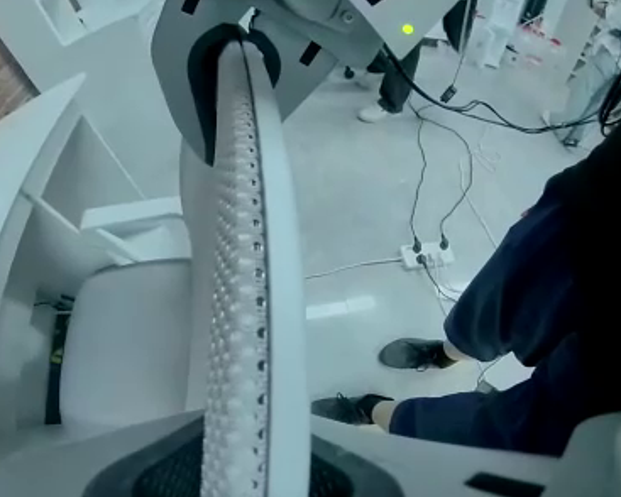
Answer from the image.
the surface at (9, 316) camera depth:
16.1 inches
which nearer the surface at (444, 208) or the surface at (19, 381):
the surface at (19, 381)
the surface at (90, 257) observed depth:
19.4 inches
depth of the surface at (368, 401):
26.6 inches
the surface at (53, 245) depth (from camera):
16.1 inches
